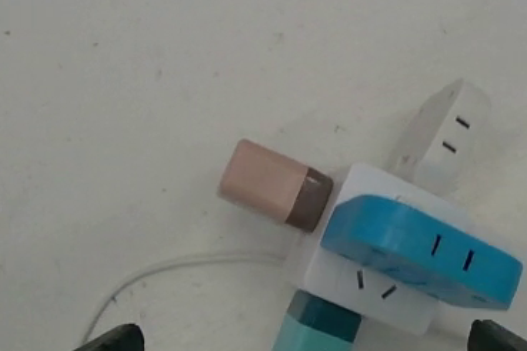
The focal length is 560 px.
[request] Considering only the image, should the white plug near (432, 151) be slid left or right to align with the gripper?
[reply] left
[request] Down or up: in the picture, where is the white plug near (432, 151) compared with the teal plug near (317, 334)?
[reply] up
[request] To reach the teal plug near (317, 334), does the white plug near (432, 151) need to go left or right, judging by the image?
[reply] left
